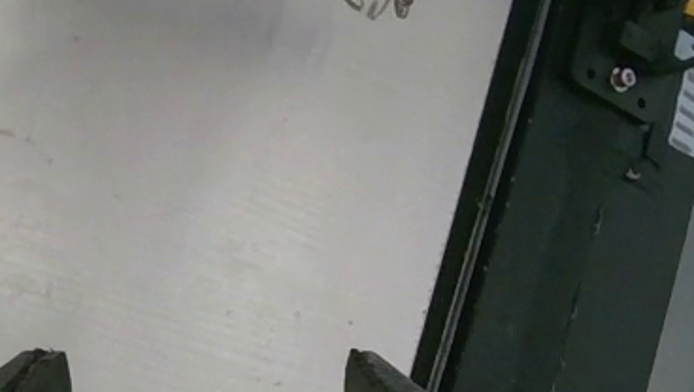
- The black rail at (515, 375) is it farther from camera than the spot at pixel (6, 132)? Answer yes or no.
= yes
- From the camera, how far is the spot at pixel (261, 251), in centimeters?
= 39.2
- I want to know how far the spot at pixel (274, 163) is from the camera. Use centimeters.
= 40.1
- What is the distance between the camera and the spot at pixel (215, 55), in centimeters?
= 39.3
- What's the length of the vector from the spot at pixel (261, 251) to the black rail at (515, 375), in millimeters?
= 164
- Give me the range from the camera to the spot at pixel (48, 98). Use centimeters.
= 35.1
